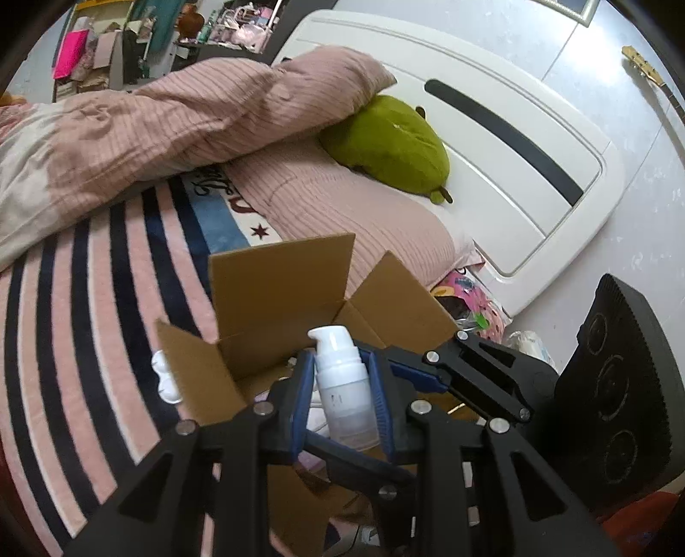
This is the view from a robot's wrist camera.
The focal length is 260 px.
The depth at point <154, 169> is 32.0 centimetres.
The camera sees the white pump bottle at <342, 385> at a depth of 10.6 centimetres.
Of the open cardboard box at <278, 291> and point <217, 206>, nearest the camera position is the open cardboard box at <278, 291>.
Point <253, 98> has a depth from the camera of 32.0 centimetres.
Between point <552, 235> and point <375, 319>, the more distant from the lens is point <552, 235>.
The depth of point <272, 217> is 44.4 centimetres.
